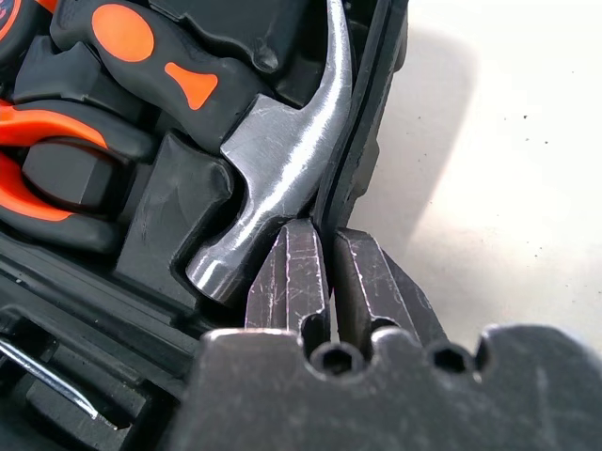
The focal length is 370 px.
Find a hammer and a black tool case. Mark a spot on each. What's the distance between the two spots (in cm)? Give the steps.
Hammer: pixel (280, 146), depth ≈ 10.0 cm
Black tool case: pixel (119, 333), depth ≈ 10.2 cm
Offset across the image ≈ 6.8 cm
Depth offset = 10.2 - 10.0 = 0.2 cm
Distance = sqrt(offset across the image^2 + depth offset^2) = sqrt(6.8^2 + 0.2^2) = 6.8 cm
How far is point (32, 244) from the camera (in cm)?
10.9
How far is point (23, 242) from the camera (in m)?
0.109
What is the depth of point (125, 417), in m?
0.094
